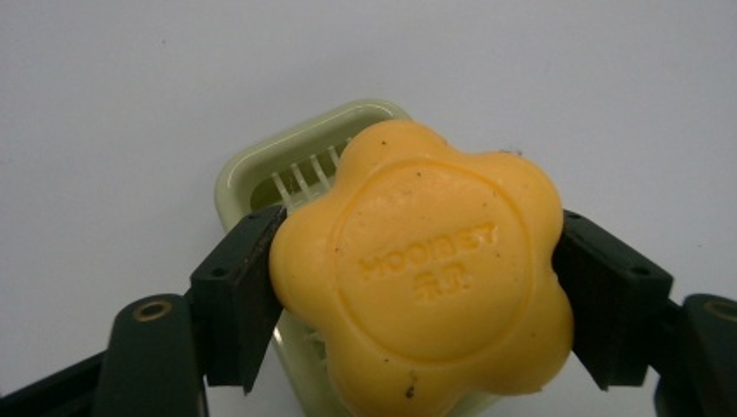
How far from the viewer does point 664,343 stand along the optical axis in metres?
0.064

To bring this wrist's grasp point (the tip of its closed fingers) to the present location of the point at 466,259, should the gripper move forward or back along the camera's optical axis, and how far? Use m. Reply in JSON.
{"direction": "back", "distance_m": 0.045}

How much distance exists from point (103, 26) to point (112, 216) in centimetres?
12.1

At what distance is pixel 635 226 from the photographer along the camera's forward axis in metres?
0.169

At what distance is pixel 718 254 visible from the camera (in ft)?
0.538

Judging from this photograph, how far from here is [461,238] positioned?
67 mm

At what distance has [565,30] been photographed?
21.3 centimetres

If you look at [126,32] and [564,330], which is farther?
[126,32]

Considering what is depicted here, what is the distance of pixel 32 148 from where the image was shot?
0.600 feet

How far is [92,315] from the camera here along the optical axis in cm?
15.3

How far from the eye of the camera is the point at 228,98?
0.194 metres

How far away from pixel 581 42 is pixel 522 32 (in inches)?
1.30

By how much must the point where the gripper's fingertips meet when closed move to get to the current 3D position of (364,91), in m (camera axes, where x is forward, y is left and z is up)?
(0.084, 0.012, 0.068)

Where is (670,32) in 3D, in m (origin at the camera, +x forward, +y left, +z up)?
(0.213, -0.173, 0.100)

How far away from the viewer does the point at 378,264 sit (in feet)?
0.222

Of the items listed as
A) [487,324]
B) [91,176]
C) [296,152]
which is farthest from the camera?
[91,176]

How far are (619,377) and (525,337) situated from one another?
19mm

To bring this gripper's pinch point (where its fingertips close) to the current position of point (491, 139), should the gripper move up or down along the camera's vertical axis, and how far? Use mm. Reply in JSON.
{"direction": "up", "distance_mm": 40}

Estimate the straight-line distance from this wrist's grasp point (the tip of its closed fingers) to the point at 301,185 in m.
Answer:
0.063

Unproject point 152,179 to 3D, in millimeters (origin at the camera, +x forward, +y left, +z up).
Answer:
(177, 101, 13)

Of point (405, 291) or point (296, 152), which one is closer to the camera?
point (405, 291)

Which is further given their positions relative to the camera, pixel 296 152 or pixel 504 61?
pixel 504 61

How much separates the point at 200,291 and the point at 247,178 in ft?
0.292

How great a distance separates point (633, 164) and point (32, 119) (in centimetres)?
30.0

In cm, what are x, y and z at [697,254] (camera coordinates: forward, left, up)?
(16.4, -14.6, -2.1)

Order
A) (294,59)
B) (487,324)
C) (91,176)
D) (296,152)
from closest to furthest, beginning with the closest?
(487,324) → (296,152) → (91,176) → (294,59)

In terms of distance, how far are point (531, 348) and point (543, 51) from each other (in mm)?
191
